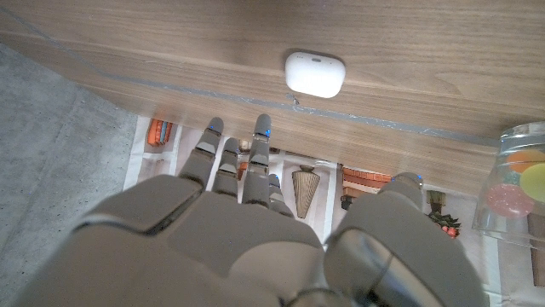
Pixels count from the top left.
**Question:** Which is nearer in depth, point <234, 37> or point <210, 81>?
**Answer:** Point <234, 37>

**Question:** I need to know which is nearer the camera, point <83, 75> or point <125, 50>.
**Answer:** Point <125, 50>

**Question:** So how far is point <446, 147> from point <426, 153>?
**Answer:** Around 0.038m

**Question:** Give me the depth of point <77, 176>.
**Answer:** Around 0.577m

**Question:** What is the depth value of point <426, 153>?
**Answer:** Around 0.313m

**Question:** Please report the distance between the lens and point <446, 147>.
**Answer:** Around 0.276m

